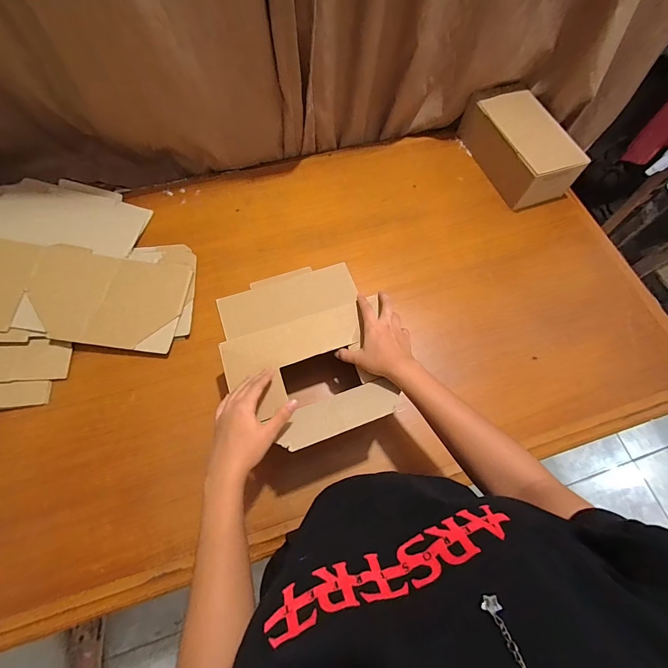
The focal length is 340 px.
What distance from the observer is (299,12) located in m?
0.52

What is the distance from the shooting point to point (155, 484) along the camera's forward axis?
53.1 centimetres

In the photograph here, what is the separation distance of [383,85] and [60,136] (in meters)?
0.69

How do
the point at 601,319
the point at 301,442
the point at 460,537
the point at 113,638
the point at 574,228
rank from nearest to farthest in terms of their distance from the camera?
the point at 460,537 → the point at 301,442 → the point at 601,319 → the point at 574,228 → the point at 113,638

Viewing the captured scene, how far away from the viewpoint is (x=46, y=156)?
0.75m

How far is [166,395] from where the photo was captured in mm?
582

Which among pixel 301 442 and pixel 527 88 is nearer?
pixel 301 442

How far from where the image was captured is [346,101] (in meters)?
0.72

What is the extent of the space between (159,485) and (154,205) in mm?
563

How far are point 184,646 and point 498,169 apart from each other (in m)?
0.94

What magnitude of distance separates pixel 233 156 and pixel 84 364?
20.34 inches

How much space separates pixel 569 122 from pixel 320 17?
1.869 feet

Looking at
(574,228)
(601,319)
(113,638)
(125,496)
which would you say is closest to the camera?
(125,496)

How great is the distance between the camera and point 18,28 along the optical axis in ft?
1.68

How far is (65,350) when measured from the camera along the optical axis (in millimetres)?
598

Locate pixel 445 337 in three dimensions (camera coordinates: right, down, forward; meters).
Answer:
(0.211, 0.007, 0.648)

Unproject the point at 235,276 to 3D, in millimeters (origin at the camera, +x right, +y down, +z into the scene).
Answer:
(-197, -115, 681)

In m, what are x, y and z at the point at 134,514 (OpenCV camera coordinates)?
(-0.303, 0.274, 0.517)

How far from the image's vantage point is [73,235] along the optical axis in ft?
2.13

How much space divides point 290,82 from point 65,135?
0.50 m

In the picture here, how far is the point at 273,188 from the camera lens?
0.77 metres

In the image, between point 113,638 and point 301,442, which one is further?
point 113,638
